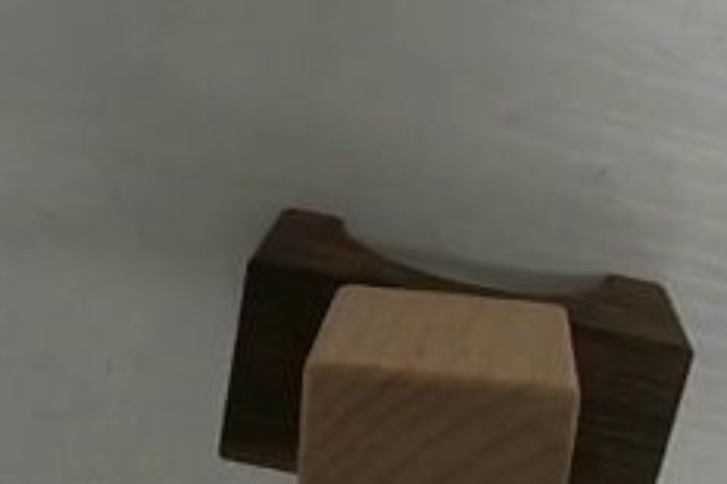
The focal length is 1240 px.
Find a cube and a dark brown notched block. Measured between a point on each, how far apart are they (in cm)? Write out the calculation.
Cube: at (438, 395), depth: about 13.3 cm
Dark brown notched block: at (631, 348), depth: about 16.1 cm
Difference across the image: about 2.6 cm
Depth difference = 16.1 - 13.3 = 2.8 cm
Total distance = sqrt(difference across the image^2 + depth difference^2) = sqrt(2.6^2 + 2.8^2) = 3.8 cm
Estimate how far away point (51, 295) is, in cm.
19.4
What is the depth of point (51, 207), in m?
0.189
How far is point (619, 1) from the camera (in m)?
0.174
